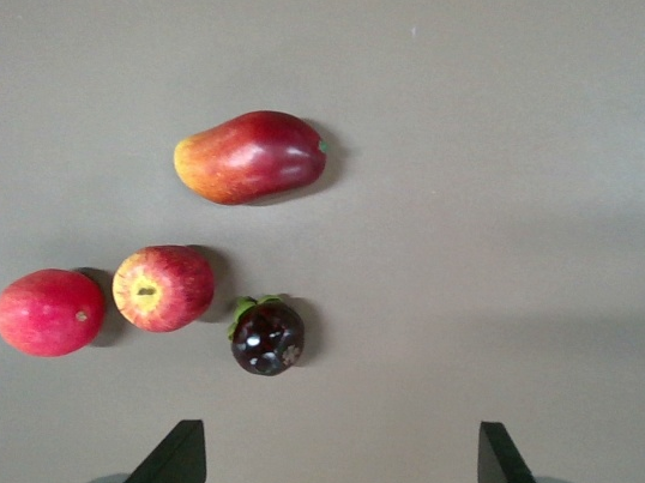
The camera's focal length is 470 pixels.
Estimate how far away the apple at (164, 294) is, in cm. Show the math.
Physical size ≈ 6.8 cm
Opposite edges: (159, 246), (168, 331)
Size in pixels = √((168 - 159)² + (331 - 246)²) = 85 px
Distance from the camera = focal length · physical size / size in pixels = 470 · 6.8 / 85 = 37.6 cm
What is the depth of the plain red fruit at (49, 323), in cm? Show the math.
Physical size ≈ 7.4 cm
Opposite edges: (49, 269), (49, 356)
Size in pixels = 356 - 269 = 87 px
Distance from the camera = focal length · physical size / size in pixels = 470 · 7.4 / 87 = 40.0 cm
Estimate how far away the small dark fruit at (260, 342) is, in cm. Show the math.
Physical size ≈ 6.0 cm
Opposite edges: (236, 359), (300, 316)
Size in pixels = √((300 - 236)² + (359 - 316)²) = 77 px
Distance from the camera = focal length · physical size / size in pixels = 470 · 6.0 / 77 = 36.6 cm
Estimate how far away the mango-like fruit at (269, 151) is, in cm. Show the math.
Physical size ≈ 11.3 cm
Opposite edges: (180, 177), (320, 137)
Size in pixels = √((320 - 180)² + (177 - 137)²) = 146 px
Distance from the camera = focal length · physical size / size in pixels = 470 · 11.3 / 146 = 36.4 cm
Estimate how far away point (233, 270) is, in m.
0.41
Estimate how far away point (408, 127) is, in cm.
36.9
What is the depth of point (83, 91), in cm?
40.8
